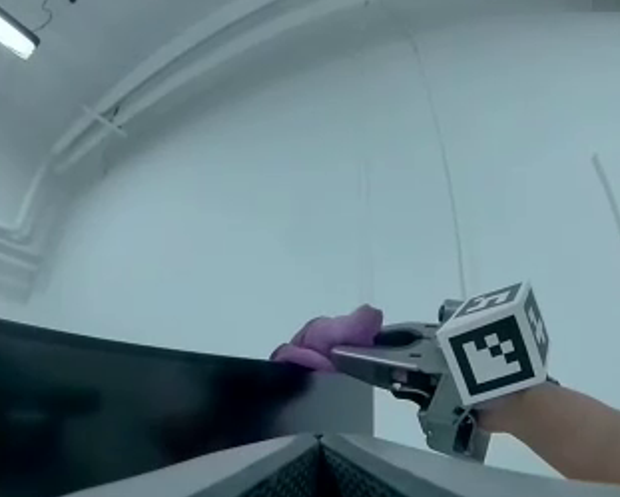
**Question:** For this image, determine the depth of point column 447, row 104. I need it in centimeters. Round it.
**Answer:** About 114 cm

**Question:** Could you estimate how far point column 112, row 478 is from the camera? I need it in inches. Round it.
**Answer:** About 5 in

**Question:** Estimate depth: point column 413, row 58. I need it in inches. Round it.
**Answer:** About 53 in

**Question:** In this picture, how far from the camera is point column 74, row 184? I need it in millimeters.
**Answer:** About 2728 mm

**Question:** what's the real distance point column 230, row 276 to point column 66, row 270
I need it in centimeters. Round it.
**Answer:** About 201 cm

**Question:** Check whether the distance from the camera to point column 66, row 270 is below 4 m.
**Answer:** Yes

